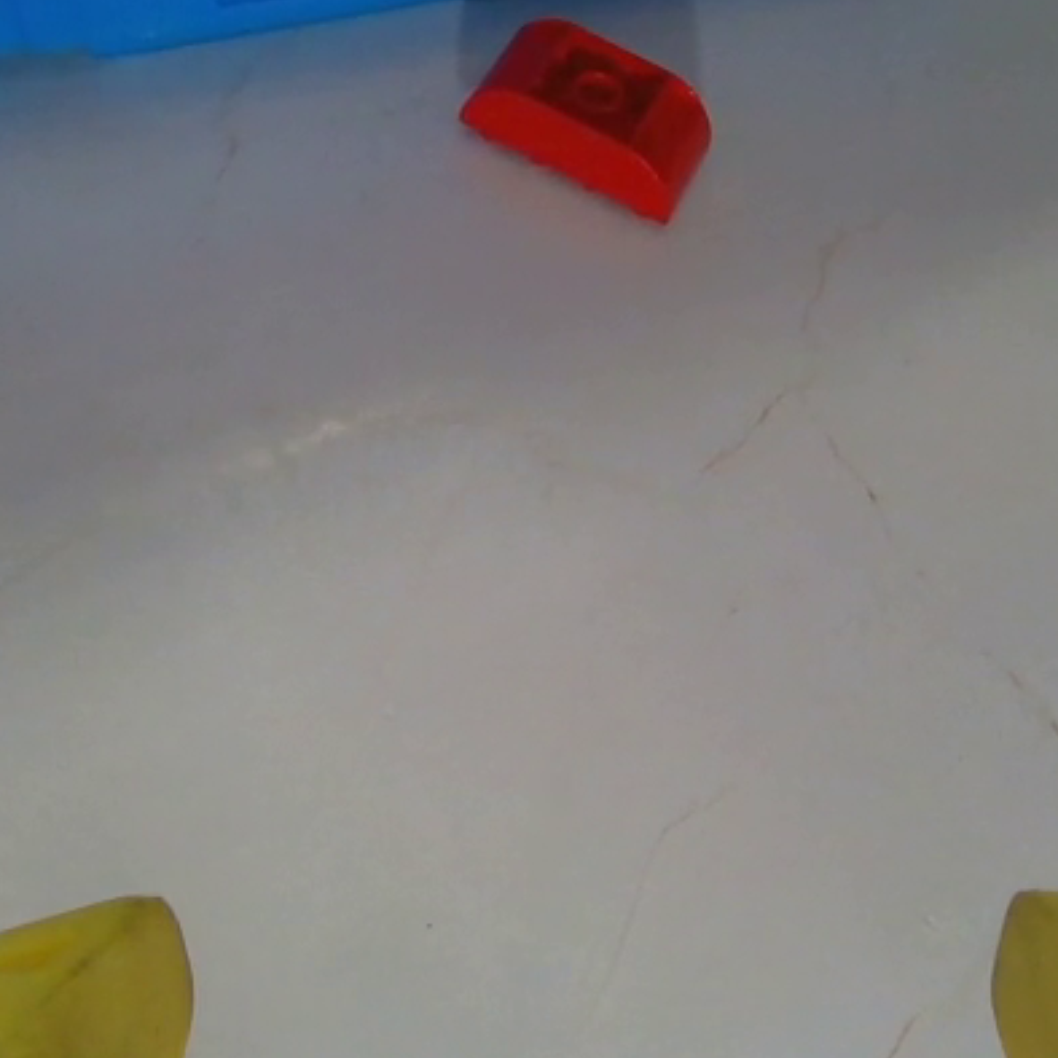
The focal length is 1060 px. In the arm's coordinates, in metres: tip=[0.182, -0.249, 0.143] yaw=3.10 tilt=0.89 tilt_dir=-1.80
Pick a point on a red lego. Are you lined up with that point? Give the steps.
Red lego: at (567, 100)
Where the gripper would land if it went straight down: (452, 995)
Offset right in the picture ≈ 0.019 m
Offset up in the picture ≈ 0.213 m
Picture right, in the arm's axes = (cos(yaw), sin(yaw)) = (cos(3.10), sin(3.10)) = (-0.999, 0.042)
Picture up, in the arm's axes = (-sin(yaw), cos(yaw)) = (-0.042, -0.999)
Move = offset right × picture right + offset up × picture up = 0.019 × (-0.999, 0.042) + 0.213 × (-0.042, -0.999) = (-0.028, -0.212) m
Goal = tip + move = (0.182, -0.249) + (-0.028, -0.212) = (0.154, -0.461) m
Distance to move = √((-0.028)² + (-0.212)²) = 0.214 m
Lined up (within 0.02 m)? 0.214 ≥ 0.02, so no
